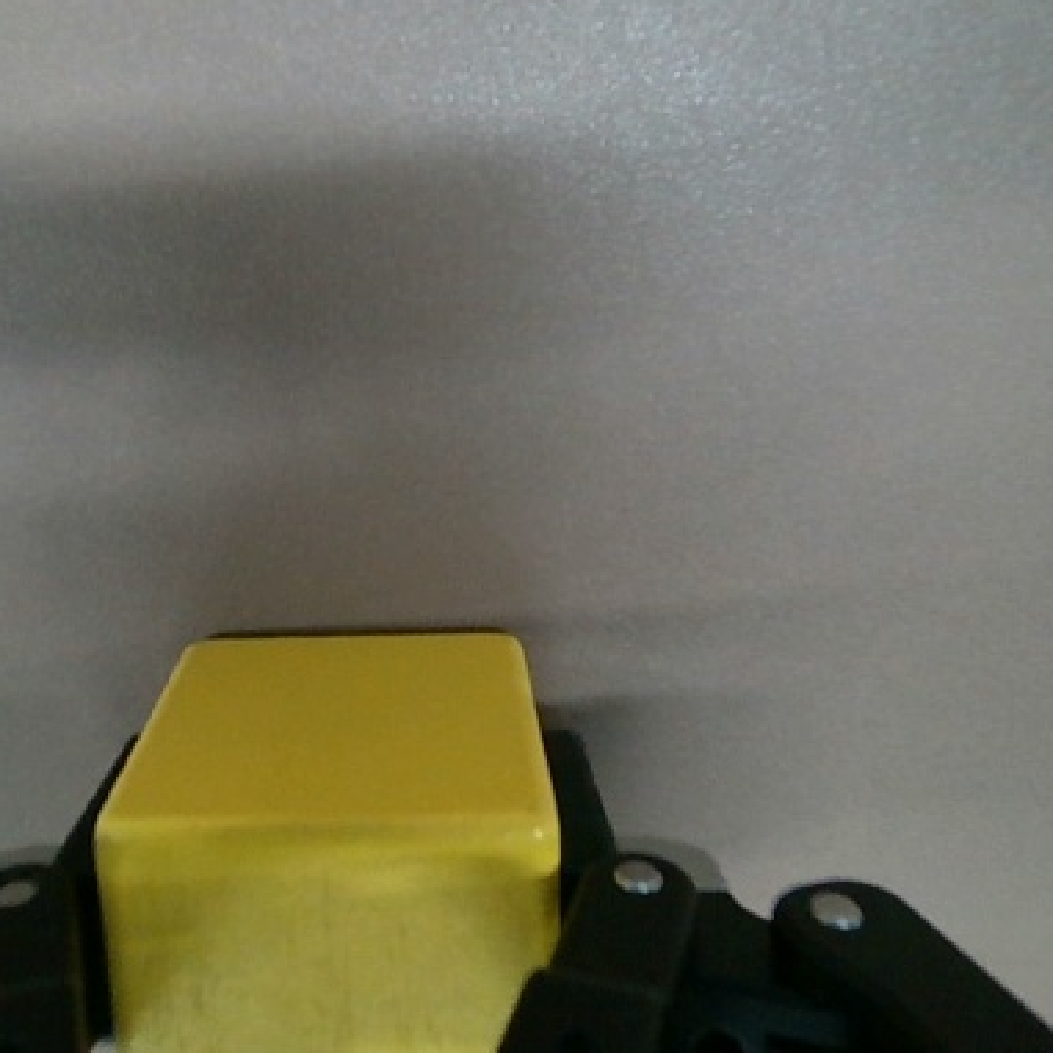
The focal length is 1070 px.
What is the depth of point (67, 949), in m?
0.102
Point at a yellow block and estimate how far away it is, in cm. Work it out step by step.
Location: (327, 824)
Edge pixels: (98, 842), (556, 842)
Size in pixels = 556 - 98 = 458 px
Actual size: about 4.9 cm
Distance from the camera = focal length * actual size / size in pixels = 1070 * 4.9 / 458 = 11.4 cm
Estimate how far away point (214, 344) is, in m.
0.147
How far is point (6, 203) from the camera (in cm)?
14.3
